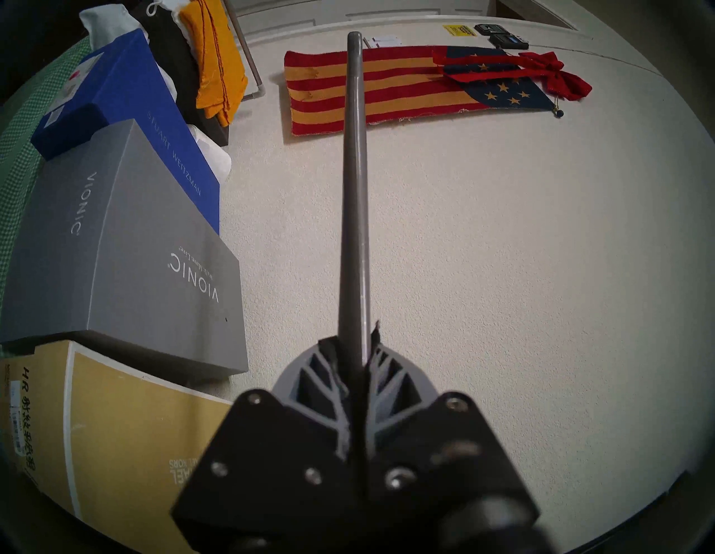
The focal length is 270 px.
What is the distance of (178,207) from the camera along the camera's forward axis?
0.26m

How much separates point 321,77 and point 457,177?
1.601 ft

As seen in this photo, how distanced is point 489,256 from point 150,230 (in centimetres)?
49.7

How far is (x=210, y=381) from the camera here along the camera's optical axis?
410 mm

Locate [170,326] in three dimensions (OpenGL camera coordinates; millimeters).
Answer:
(-151, -46, -209)

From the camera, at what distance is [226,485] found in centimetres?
5.0

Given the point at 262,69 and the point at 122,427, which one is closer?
the point at 122,427

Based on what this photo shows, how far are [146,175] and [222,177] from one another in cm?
34.3

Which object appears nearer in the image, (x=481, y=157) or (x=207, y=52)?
(x=207, y=52)

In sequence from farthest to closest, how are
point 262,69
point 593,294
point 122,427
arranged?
1. point 262,69
2. point 593,294
3. point 122,427

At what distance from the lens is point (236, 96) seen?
0.52 meters

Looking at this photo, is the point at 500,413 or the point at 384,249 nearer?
the point at 500,413

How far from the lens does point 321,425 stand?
2.92 inches

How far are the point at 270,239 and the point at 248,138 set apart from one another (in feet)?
0.98

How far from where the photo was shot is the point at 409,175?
56.3cm

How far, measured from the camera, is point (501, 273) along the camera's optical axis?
0.47 m

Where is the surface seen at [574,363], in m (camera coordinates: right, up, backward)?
(0.366, -0.153, -0.397)

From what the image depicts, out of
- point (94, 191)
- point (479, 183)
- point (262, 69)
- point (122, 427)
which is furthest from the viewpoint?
point (262, 69)

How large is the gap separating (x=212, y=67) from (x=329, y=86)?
14.92 inches

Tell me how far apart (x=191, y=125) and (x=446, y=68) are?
685mm

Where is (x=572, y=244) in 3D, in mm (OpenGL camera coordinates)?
(431, 52, -484)

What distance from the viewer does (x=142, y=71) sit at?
24.3cm

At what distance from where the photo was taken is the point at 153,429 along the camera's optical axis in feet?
0.55
